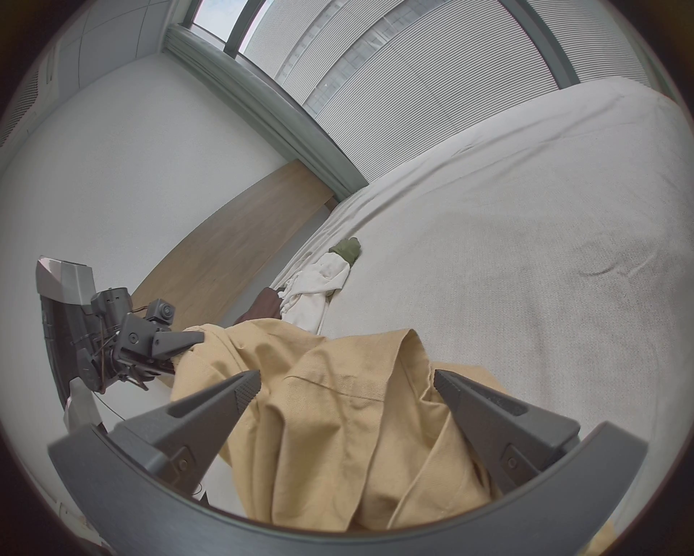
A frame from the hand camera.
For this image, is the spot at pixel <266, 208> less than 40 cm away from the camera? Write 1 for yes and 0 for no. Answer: 0
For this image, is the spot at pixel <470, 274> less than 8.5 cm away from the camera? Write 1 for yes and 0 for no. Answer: 0
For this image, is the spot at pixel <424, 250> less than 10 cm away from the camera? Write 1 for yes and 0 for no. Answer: 0
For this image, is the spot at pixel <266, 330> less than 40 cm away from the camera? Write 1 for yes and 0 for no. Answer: 1
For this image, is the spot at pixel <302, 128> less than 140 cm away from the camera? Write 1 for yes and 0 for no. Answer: 1
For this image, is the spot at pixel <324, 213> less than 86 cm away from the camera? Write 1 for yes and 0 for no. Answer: 0
